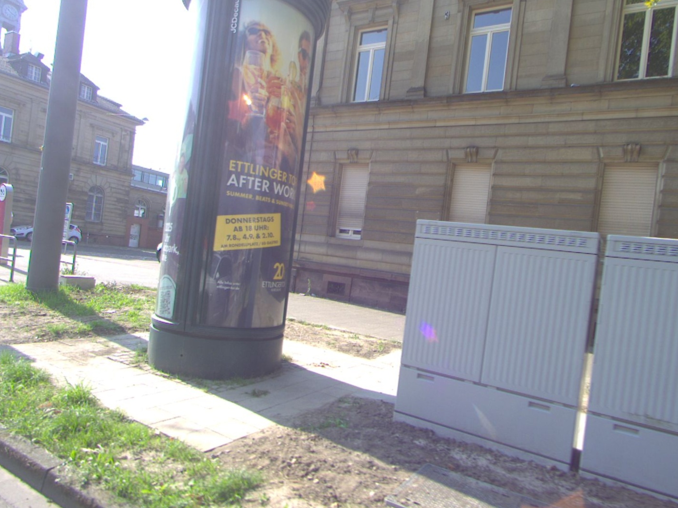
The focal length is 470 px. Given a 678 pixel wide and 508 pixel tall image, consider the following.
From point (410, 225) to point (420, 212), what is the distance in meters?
0.42

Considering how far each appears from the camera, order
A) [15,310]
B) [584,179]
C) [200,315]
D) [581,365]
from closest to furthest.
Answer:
[581,365]
[200,315]
[15,310]
[584,179]

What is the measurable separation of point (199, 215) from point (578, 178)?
873 cm

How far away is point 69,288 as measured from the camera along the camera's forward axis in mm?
8969

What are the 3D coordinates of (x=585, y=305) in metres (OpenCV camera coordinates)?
(1.77, 0.35, 3.32)

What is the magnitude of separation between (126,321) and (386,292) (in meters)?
7.12

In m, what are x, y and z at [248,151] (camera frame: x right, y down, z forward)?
(-0.95, -1.04, 5.02)

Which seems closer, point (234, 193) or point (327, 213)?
point (234, 193)

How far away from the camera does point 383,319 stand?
10.4 m

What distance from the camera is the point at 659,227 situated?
9479 mm

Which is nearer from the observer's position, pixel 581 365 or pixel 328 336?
pixel 581 365

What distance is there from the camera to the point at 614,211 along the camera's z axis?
10219 mm

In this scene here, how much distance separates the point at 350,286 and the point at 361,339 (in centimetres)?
553

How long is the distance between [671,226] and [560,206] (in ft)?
7.02

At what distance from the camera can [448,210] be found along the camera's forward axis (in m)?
12.0

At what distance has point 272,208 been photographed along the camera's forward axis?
516 cm

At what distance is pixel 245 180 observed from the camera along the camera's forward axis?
16.5 feet

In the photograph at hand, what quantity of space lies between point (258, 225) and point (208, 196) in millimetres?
581

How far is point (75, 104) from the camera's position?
8398mm

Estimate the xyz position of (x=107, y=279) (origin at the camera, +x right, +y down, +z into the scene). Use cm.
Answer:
(-578, 62, 1196)

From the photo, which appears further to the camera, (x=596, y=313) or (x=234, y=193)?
(x=234, y=193)

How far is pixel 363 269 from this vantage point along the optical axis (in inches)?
513

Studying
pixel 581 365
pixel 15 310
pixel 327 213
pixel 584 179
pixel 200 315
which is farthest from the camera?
pixel 327 213
